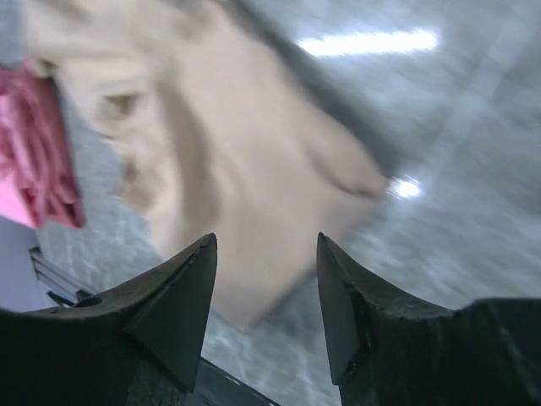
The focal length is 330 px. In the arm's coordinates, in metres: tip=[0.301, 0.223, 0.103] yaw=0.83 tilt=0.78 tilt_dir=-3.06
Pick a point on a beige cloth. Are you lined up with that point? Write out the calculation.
Beige cloth: at (228, 151)
Spot straight below the gripper: (344, 192)
Gap right in the image ≈ -0.099 m
Gap up in the image ≈ 0.013 m
Image right, in the arm's axes = (cos(yaw), sin(yaw)) = (cos(0.83), sin(0.83)) = (0.675, 0.738)
Image up, in the arm's axes = (-sin(yaw), cos(yaw)) = (-0.738, 0.675)
Move = gap right × image right + gap up × image up = -0.099 × (0.675, 0.738) + 0.013 × (-0.738, 0.675) = (-0.076, -0.064) m
Target = tip + move = (0.301, 0.223) + (-0.076, -0.064) = (0.225, 0.159) m
Distance to move = √((-0.076)² + (-0.064)²) = 0.099 m
Lined up (within 0.02 m)? 0.099 ≥ 0.02, so no
